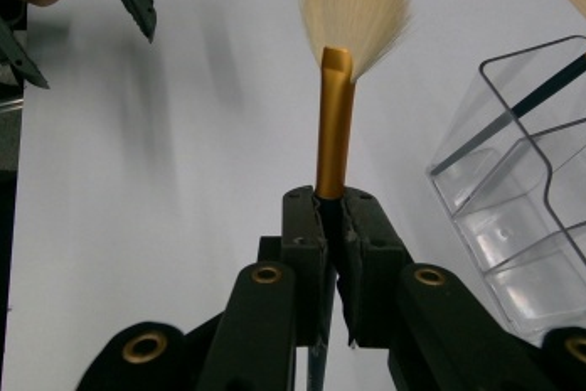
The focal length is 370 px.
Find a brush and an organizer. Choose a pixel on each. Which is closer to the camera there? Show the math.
Brush: at (334, 128), depth ≈ 8.8 cm
Organizer: at (558, 240), depth ≈ 15.6 cm
Compare the depths: 8.8 < 15.6
Closer: brush
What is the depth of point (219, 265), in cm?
24.7
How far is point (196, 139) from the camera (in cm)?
29.5
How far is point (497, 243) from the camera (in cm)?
21.4
